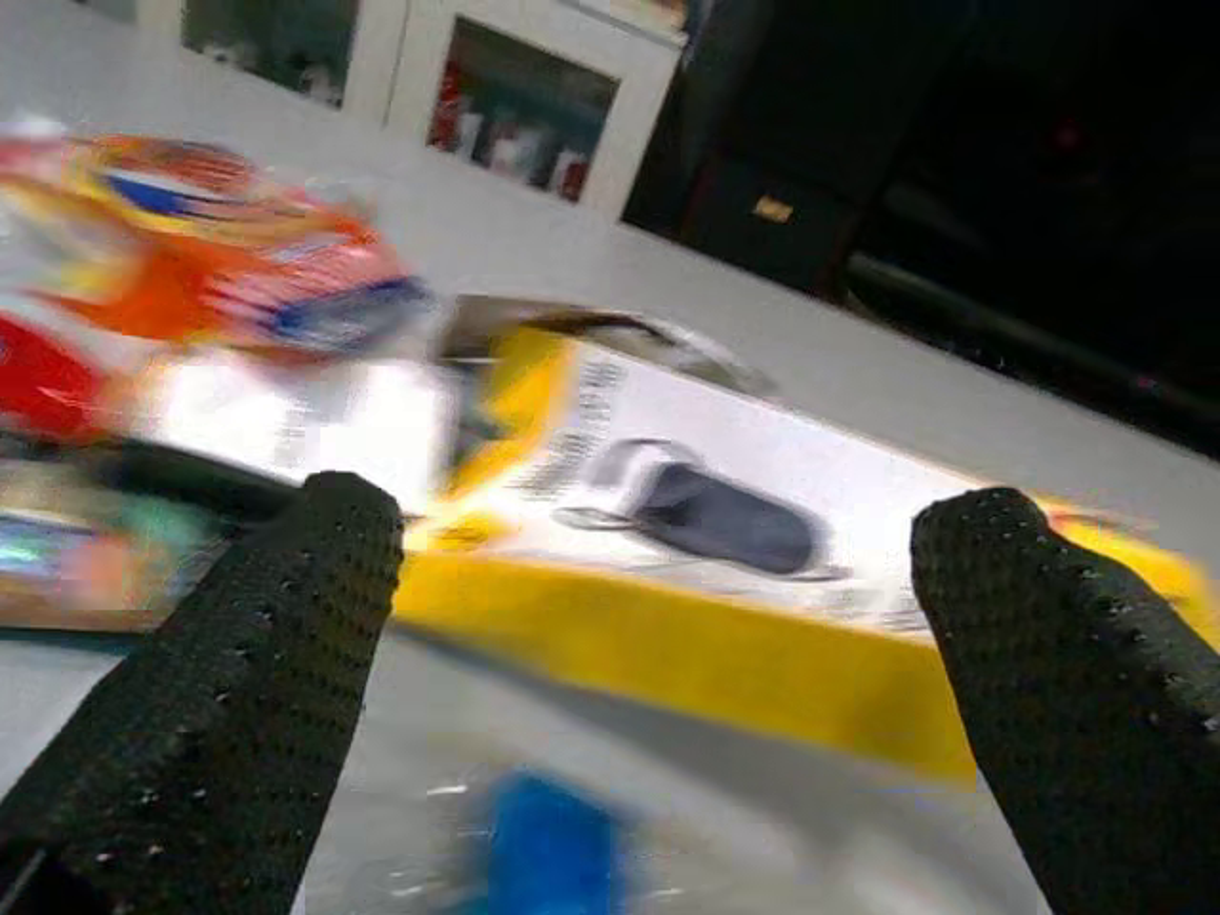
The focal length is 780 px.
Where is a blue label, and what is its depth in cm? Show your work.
Location: (542, 847)
Edge pixels: (488, 844), (624, 844)
Size in the image = 624 - 488 = 136 px
Actual size ~ 2.2 cm
Distance = focal length * actual size / size in the image = 780 * 2.2 / 136 = 12.6 cm
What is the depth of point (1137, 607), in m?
0.070
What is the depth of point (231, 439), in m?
0.193
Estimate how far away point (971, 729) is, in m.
0.088
